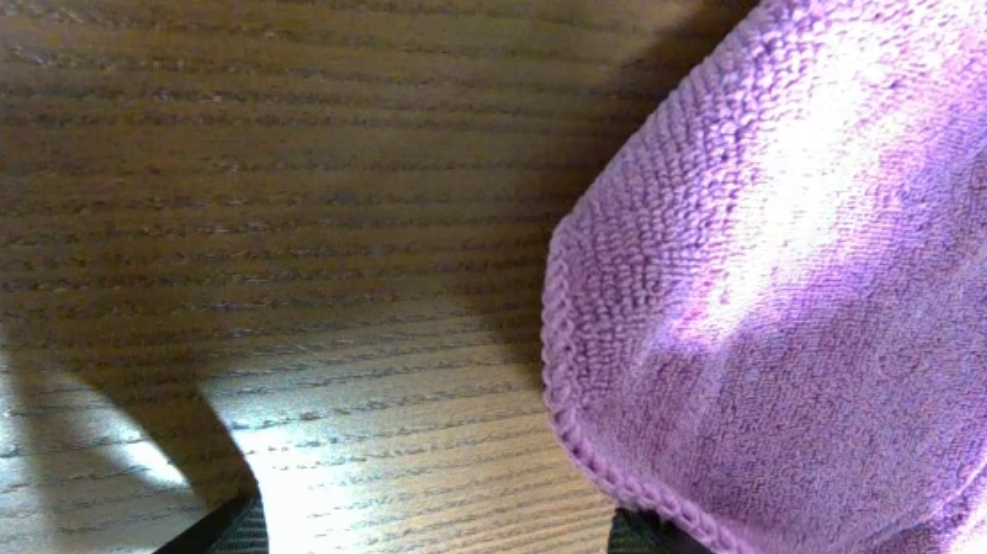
| end-effector offset to the cloth at (783, 305) | Right 69 mm, up 26 mm, forward 31 mm |
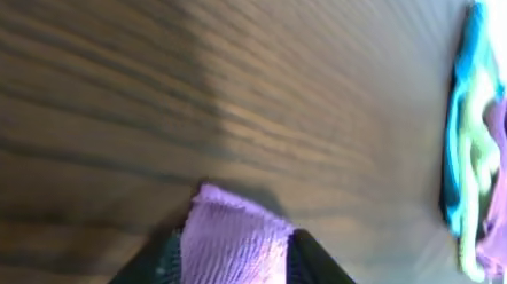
| end-effector offset to the cloth at (233, 253) | Right 2 mm, down 28 mm, forward 24 mm |
